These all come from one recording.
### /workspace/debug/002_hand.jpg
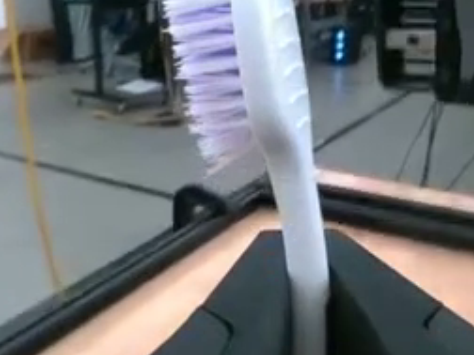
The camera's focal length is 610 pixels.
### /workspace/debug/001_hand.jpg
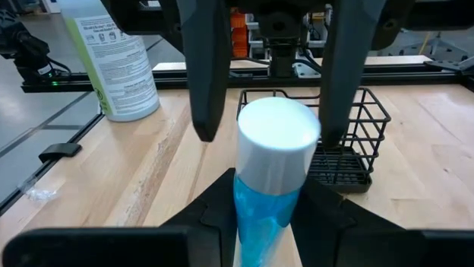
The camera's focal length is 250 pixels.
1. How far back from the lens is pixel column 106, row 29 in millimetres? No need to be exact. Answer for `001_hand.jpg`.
About 368 mm.
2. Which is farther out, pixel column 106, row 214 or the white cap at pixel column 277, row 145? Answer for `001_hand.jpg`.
Looks like pixel column 106, row 214.
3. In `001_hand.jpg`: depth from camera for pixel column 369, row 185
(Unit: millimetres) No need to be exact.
Estimated at 275 mm.
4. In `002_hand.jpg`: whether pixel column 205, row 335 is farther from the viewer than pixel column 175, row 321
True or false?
false
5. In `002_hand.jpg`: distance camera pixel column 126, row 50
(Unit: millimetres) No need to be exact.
That's 5378 mm.
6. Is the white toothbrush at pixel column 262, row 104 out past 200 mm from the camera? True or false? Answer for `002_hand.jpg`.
false
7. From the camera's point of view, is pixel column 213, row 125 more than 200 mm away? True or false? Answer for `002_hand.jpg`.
false
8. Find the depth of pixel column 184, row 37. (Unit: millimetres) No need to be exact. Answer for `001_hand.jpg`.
It's 78 mm away.
